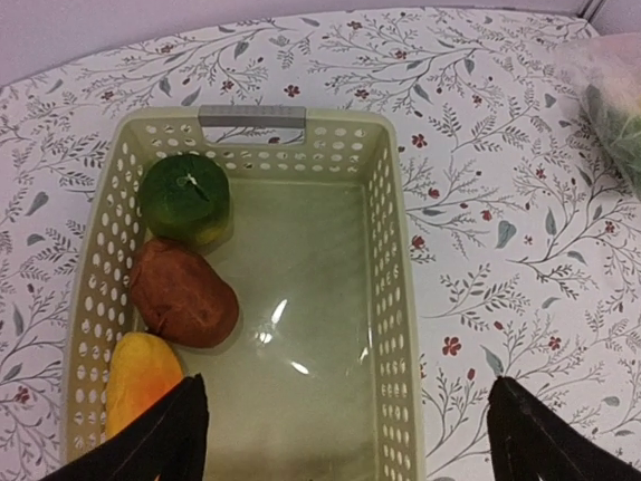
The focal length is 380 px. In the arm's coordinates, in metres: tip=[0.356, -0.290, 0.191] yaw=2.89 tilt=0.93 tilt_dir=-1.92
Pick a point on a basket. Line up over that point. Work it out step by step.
Basket: at (314, 388)
Spot straight below the gripper: (313, 394)
Error right in the picture: about 0.000 m
Error up in the picture: about 0.004 m
Picture right, in the arm's axes = (cos(yaw), sin(yaw)) = (cos(2.89), sin(2.89)) = (-0.969, 0.249)
Picture up, in the arm's axes = (-sin(yaw), cos(yaw)) = (-0.249, -0.969)
Move = error right * picture right + error up * picture up = 0.000 * (-0.969, 0.249) + 0.004 * (-0.249, -0.969) = (-0.001, -0.004) m
New position = tip + move = (0.356, -0.290) + (-0.001, -0.004) = (0.355, -0.294) m
Distance to move = sqrt((-0.001)^2 + (-0.004)^2) = 0.004 m
Lined up before the move (within 0.02 m)? 0.004 < 0.02, so yes
